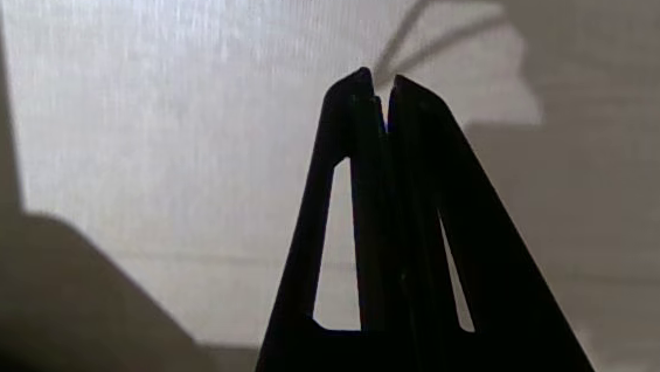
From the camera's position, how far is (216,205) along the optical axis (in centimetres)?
46.8

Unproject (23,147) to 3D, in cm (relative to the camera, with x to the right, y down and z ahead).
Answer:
(-18.7, -2.4, 45.9)

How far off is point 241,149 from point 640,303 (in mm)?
266

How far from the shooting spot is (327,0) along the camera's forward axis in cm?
41.2

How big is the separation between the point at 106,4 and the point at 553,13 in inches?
9.80

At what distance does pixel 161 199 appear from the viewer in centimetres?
46.8

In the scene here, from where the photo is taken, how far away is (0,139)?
458 millimetres

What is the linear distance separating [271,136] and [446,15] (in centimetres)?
12.3

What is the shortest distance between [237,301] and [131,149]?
12.0cm

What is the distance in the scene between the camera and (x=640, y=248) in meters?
0.463

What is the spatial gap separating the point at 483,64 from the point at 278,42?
4.57 inches

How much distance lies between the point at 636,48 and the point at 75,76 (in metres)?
0.320

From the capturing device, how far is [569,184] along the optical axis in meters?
0.449

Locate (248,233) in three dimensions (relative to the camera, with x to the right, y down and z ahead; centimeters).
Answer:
(-5.1, 2.8, 47.4)

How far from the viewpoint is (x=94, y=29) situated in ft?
1.398

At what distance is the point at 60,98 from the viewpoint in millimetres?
445

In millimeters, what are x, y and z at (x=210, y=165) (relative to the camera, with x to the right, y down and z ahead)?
(-72, -13, 457)

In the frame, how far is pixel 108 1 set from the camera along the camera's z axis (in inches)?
16.51
